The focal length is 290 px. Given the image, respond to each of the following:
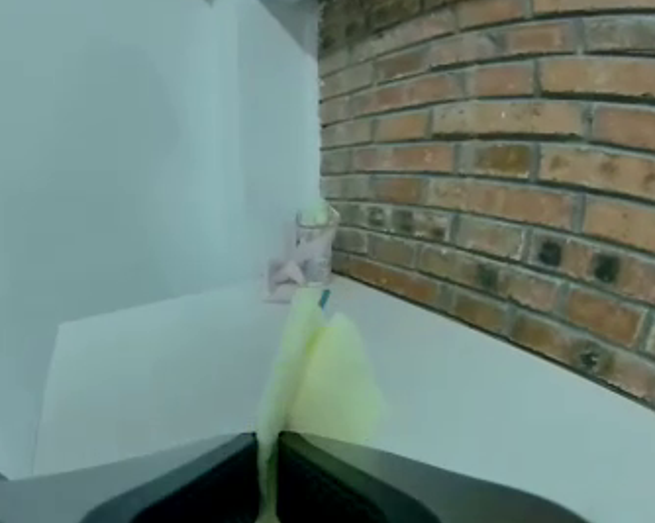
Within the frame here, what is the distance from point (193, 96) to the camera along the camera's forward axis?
1.930 feet

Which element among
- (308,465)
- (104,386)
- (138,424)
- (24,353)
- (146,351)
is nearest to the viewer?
(308,465)

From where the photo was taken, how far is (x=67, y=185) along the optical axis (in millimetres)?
465

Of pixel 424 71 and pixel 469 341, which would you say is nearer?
pixel 469 341

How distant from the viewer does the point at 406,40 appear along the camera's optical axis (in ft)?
1.58

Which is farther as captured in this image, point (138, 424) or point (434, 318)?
point (434, 318)

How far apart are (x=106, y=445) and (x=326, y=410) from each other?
0.801 ft

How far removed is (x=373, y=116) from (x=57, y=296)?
741mm

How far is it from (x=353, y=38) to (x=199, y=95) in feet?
1.19

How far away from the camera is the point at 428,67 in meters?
0.47

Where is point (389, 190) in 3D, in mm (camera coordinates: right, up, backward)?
(121, 137, -579)

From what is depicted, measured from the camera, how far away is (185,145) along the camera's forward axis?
0.59 m

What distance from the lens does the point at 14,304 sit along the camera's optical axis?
0.39 m

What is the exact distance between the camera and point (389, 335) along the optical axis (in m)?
0.44

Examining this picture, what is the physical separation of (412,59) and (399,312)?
17.74 inches

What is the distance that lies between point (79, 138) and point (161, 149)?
7.23 inches

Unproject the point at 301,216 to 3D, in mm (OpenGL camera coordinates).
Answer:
(-53, 93, -601)

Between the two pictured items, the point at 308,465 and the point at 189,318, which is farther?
the point at 189,318

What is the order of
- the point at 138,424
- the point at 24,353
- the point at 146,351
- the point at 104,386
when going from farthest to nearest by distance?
the point at 24,353 → the point at 146,351 → the point at 104,386 → the point at 138,424

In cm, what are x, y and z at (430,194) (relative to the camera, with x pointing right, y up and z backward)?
(17.9, 11.6, -51.2)

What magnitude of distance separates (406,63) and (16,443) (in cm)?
120.7

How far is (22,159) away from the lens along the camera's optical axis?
409 millimetres

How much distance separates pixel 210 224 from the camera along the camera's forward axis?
0.64m
